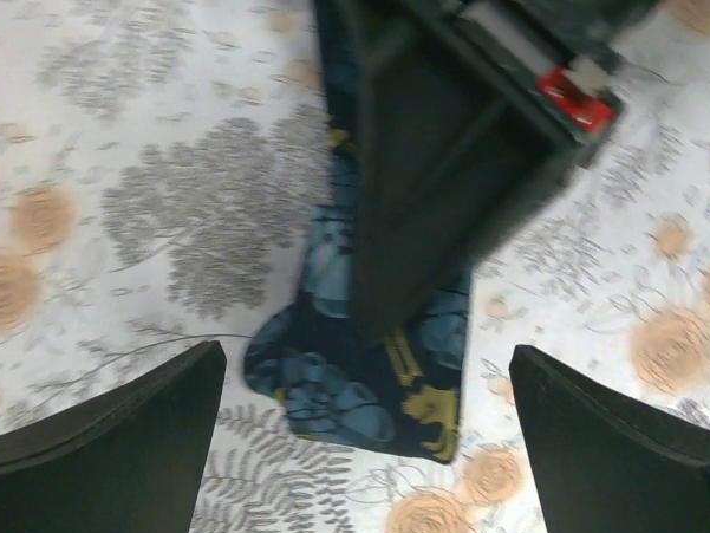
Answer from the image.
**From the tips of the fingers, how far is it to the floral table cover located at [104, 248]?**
The fingertips are 16.2 centimetres from the floral table cover.

